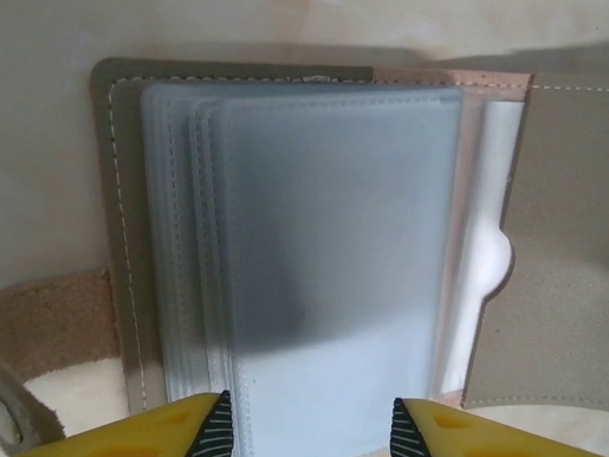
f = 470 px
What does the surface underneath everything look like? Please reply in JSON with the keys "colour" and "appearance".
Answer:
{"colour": "pale beige", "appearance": "smooth with faint mottling"}
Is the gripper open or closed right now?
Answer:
Open
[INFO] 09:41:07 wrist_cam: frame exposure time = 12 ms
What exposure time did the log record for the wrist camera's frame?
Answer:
The log recorded an exposure time of 12 ms.
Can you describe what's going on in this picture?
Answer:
A wallet-like holder with stitched edges lies open, showing a stack of frosted, see-through plastic sleeves and a side pocket with a rounded notch. Two yellow gripper fingers with dark ribbed tips reach in from the bottom edge. A shadow falls across the middle of the sleeves.
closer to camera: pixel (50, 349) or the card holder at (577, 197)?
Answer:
pixel (50, 349)
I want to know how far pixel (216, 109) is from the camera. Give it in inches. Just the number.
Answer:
3.3
